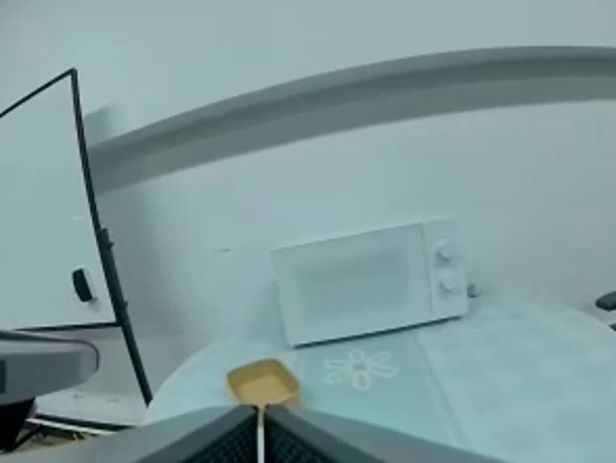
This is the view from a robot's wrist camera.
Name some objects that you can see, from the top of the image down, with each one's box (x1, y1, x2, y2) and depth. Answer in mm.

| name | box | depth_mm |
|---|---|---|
| white microwave | [272, 218, 467, 346] | 717 |
| yellow bowl | [226, 358, 302, 409] | 626 |

